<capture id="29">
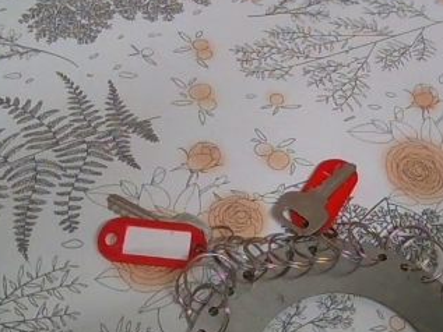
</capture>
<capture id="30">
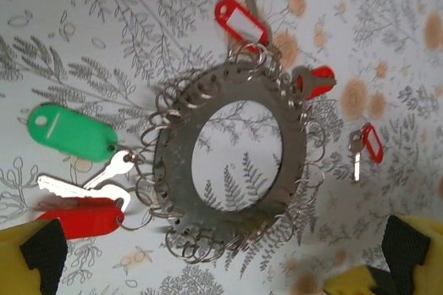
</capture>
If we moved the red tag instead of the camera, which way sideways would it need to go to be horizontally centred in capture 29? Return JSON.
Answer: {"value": "left"}
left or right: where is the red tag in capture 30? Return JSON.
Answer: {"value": "left"}
